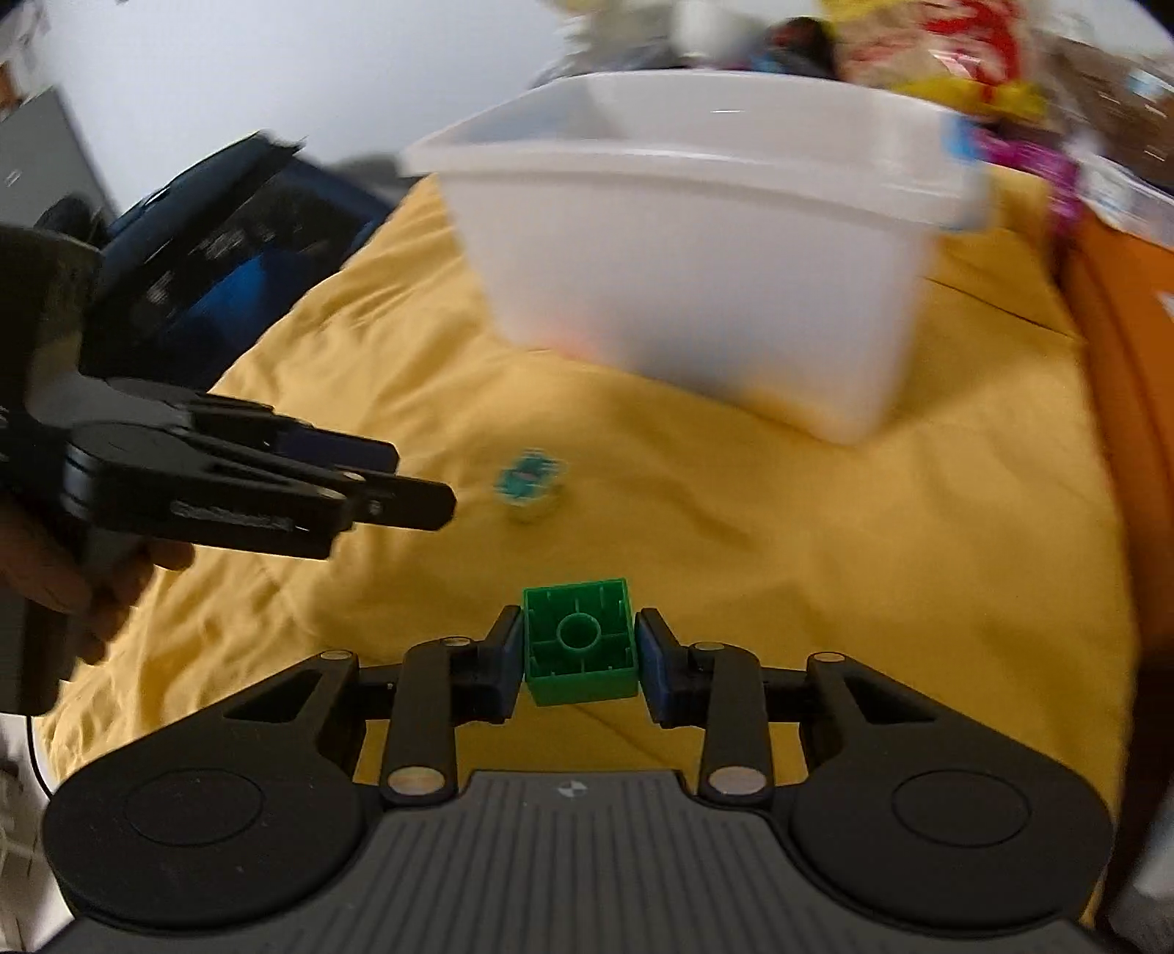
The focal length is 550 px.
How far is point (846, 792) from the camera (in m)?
0.051
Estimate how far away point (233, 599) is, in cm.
25.0
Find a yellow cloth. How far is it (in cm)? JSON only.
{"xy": [808, 551], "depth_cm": 20.9}
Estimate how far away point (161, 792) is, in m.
0.042
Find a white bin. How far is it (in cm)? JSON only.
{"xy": [698, 279], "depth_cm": 21.5}
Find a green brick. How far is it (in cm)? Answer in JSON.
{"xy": [580, 646], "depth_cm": 13.0}
